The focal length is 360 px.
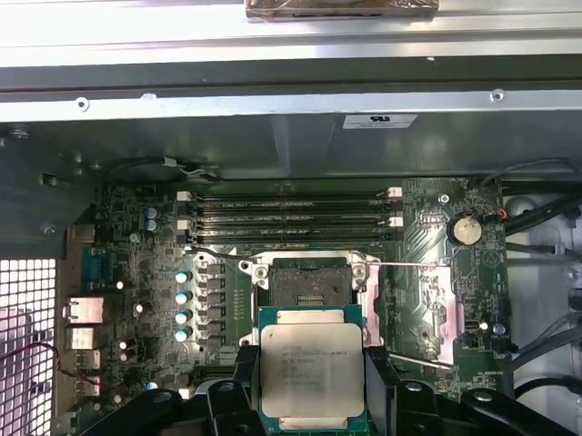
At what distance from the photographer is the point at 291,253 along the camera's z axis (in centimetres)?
26.2

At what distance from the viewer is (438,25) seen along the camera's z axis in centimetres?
29.4

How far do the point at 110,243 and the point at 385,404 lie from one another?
0.23 meters

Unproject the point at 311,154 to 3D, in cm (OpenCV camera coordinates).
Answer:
(1.3, -3.9, 20.8)

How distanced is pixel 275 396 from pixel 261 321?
1.23 inches

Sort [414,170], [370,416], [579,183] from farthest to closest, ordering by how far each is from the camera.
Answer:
[579,183] > [414,170] > [370,416]

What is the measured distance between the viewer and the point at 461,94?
0.387 feet

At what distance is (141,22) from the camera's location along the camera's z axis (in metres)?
0.30

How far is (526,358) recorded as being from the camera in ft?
0.74

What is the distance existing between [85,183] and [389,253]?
20.6 centimetres

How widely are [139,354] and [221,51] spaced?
0.800 feet

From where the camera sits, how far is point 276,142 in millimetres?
184

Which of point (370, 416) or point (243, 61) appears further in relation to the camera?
point (370, 416)

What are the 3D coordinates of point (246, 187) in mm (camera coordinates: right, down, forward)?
(-31, -26, 267)

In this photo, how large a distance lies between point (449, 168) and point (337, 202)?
0.260ft

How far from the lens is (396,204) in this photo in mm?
249

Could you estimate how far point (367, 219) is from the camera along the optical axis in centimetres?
26.1

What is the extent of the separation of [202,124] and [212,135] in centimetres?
1.7

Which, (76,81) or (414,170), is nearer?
(76,81)

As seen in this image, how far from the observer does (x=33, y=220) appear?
18.5 cm

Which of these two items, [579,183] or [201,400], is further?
[579,183]

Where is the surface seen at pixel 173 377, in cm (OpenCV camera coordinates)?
(-8.3, 11.2, 25.7)

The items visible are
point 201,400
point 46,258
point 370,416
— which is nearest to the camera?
point 201,400
